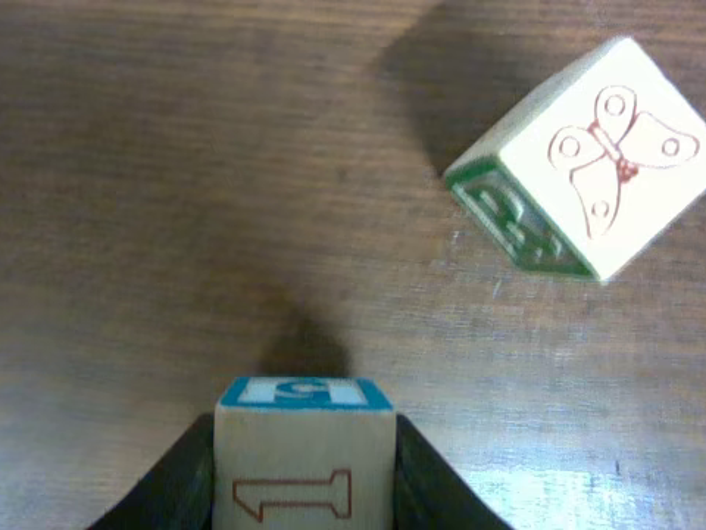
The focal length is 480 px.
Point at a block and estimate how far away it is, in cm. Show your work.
Location: (302, 427)
Edges: (215, 453), (394, 453)
Apparent size = 394 - 215 = 179 px
Physical size: about 2.9 cm
Depth = focal length * physical size / apparent size = 480 * 2.9 / 179 = 7.8 cm
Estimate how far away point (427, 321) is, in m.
0.116
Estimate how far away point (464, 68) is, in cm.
11.6
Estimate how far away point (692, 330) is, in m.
0.118
